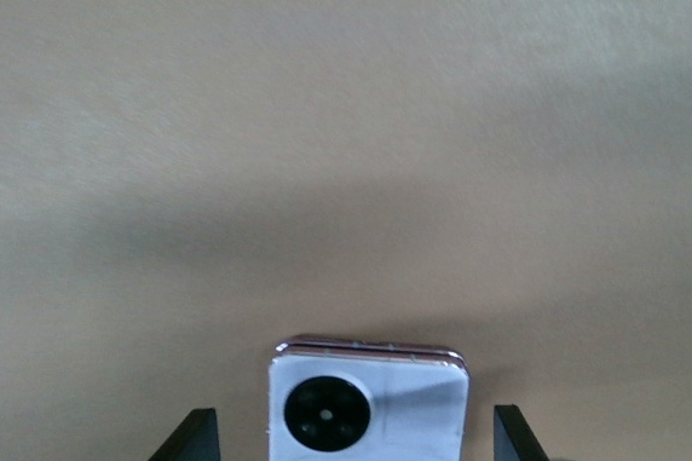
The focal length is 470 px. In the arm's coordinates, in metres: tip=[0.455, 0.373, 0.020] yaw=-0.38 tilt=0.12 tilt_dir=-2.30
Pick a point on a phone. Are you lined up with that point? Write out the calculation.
Phone: pixel (367, 416)
Going straight down, the gripper lands at: (357, 413)
Gap right in the picture ~ 0.004 m
Gap up in the picture ~ -0.002 m
Picture right, in the arm's axes = (cos(yaw), sin(yaw)) = (cos(-0.38), sin(-0.38)) = (0.929, -0.371)
Picture up, in the arm's axes = (-sin(yaw), cos(yaw)) = (0.371, 0.929)
Move = gap right * picture right + gap up * picture up = 0.004 * (0.929, -0.371) + (-0.002) * (0.371, 0.929) = (0.003, -0.003) m
New position = tip + move = (0.455, 0.373) + (0.003, -0.003) = (0.458, 0.370) m
Length of the move = sqrt(0.003**2 + (-0.003)**2) = 0.004 m
Lined up (within 0.02 m)? 0.004 < 0.02, so yes
